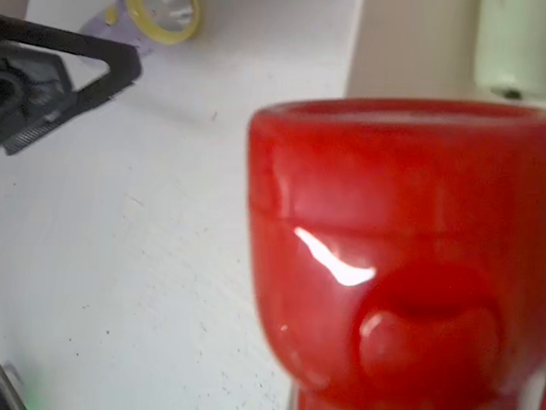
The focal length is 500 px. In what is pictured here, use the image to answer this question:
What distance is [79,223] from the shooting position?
488 millimetres

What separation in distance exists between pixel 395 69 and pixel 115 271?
323 millimetres

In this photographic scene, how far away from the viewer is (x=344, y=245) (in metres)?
0.061

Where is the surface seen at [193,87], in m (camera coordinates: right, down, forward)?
(-0.050, -0.077, 0.364)

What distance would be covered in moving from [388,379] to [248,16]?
293 millimetres

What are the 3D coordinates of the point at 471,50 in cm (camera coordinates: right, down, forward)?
(7.5, -5.5, 17.4)

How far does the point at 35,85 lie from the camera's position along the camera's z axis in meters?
0.190

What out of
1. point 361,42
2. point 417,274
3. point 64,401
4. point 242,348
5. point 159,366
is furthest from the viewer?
point 64,401

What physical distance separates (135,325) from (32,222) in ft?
0.758

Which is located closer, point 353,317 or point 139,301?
point 353,317

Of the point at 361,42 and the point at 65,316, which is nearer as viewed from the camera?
the point at 361,42

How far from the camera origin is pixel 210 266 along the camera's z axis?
33.3 centimetres

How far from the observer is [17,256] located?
60.1 cm

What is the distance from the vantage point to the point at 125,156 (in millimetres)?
433

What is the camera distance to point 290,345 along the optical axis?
69 millimetres

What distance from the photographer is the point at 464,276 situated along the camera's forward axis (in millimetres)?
57

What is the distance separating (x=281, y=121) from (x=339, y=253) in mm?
18

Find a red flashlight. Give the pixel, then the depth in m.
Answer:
[413,279], 0.058 m
